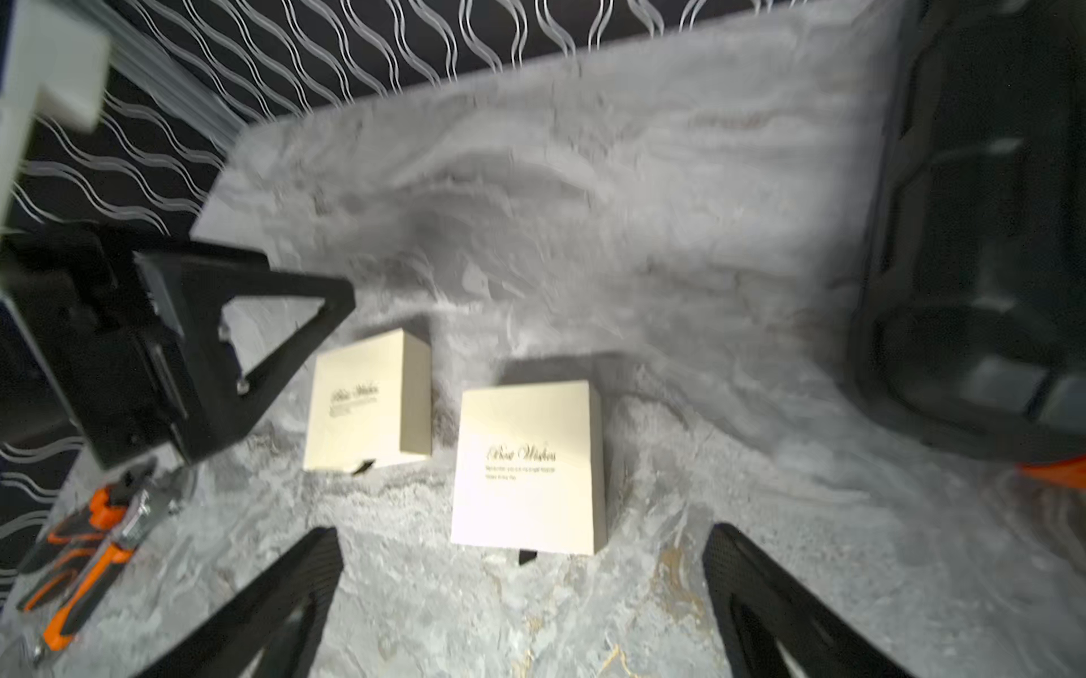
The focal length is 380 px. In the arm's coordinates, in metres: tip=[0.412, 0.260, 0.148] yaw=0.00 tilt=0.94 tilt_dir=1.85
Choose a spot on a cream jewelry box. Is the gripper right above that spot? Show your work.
Cream jewelry box: pixel (529, 450)
Where the gripper would land: (611, 533)
Gap right in the image ≈ -0.037 m
Gap up in the image ≈ 0.038 m
Image right, in the arm's axes = (cos(yaw), sin(yaw)) = (cos(0.00), sin(0.00)) = (1.000, 0.000)
Image up, in the arm's axes = (-sin(yaw), cos(yaw)) = (0.000, 1.000)
Move = gap right · image right + gap up · image up = -0.037 · (1.000, 0.000) + 0.038 · (0.000, 1.000) = (-0.037, 0.038) m
Goal = tip + move = (0.412, 0.260) + (-0.037, 0.038) = (0.375, 0.298) m
Length of the move = √((-0.037)² + 0.038²) = 0.053 m
Lined up (within 0.02 m)? 0.053 ≥ 0.02, so no
